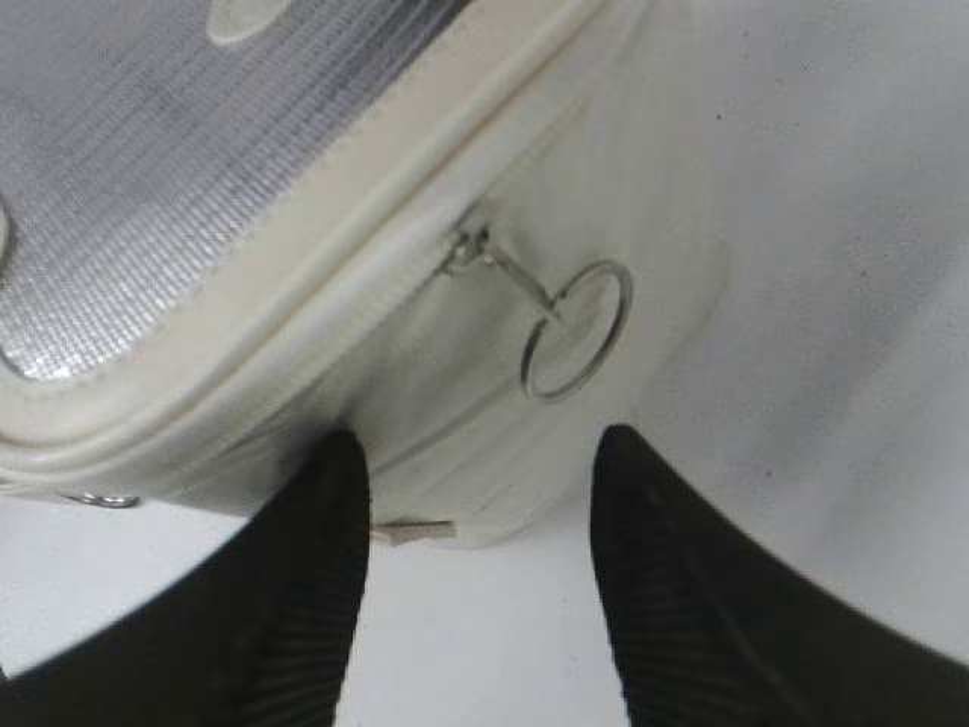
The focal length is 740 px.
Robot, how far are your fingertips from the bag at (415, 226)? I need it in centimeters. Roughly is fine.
about 5 cm

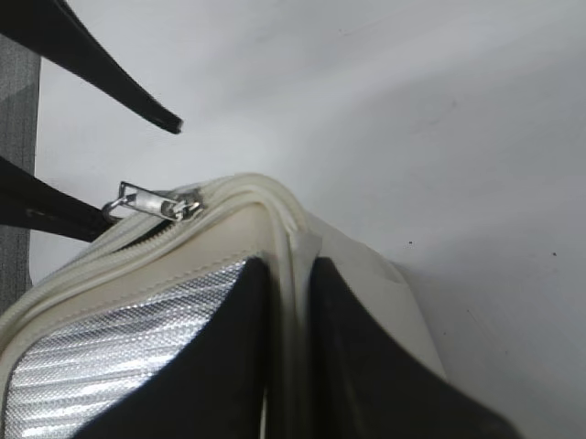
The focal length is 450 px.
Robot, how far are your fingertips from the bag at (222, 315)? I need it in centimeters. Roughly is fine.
about 4 cm

